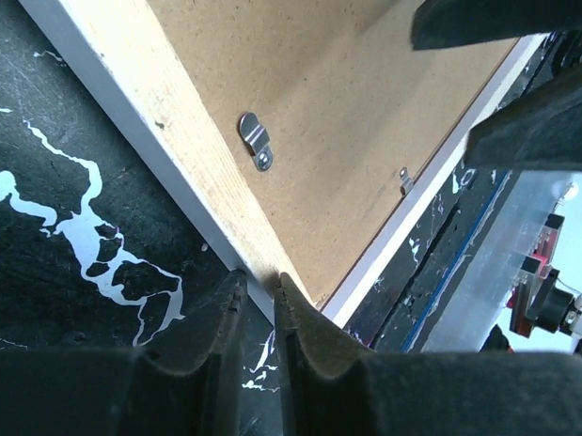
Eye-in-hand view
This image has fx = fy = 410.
**Give the along-axis distance from the fingertip plane to the metal clip at pixel <253, 133>.**
0.022 m

**Relative to my fingertips, how far to the side is the metal clip at pixel <253, 133>?**
left: 0.001 m

